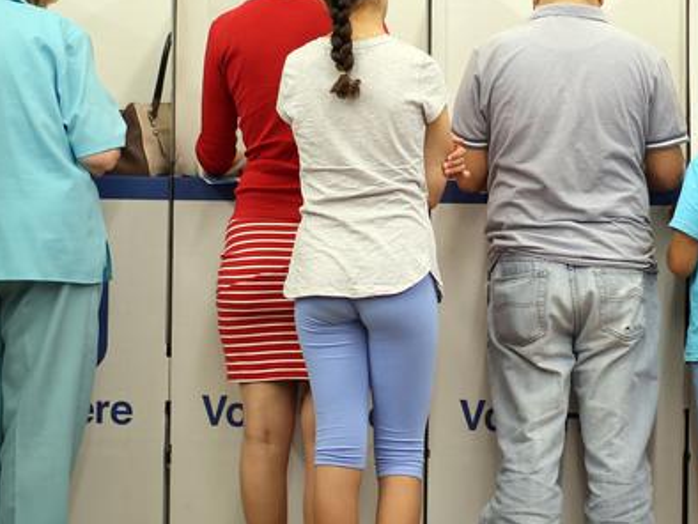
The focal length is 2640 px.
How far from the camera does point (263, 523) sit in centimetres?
531

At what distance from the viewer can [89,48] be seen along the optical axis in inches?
216

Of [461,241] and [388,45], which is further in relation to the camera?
[461,241]

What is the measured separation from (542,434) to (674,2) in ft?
4.66

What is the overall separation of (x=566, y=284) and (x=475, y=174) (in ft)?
1.42

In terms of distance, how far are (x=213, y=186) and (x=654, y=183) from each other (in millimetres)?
968

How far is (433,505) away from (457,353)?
13.2 inches

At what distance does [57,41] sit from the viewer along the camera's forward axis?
17.7 feet

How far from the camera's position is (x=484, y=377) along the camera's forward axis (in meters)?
5.75

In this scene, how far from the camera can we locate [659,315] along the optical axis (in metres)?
5.47

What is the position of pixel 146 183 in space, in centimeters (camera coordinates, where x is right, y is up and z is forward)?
(-45, 17, 584)

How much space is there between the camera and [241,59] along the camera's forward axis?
526 cm

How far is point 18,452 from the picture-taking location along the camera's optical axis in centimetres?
537

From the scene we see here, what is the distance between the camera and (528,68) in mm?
5319

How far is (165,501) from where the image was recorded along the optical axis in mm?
5844

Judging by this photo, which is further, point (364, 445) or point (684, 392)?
point (684, 392)

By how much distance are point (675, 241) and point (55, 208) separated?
4.15ft

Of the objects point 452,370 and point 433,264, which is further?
point 452,370

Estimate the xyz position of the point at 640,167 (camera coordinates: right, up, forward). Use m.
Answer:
(0.59, 0.19, 5.38)

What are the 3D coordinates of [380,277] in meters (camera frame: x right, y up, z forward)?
(0.05, -0.03, 4.57)

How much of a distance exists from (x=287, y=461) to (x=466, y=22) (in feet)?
4.23
